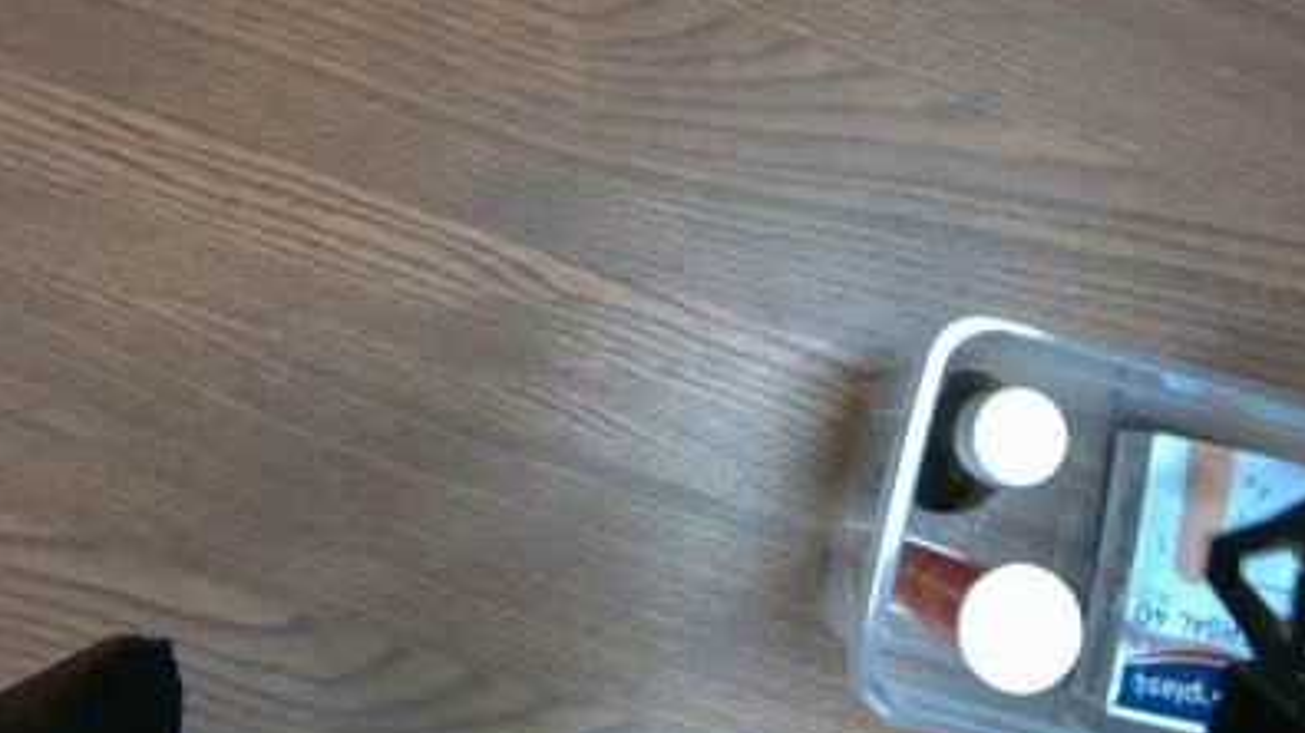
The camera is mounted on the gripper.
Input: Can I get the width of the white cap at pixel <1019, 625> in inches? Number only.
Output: 1.3
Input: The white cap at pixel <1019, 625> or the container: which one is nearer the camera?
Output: white cap
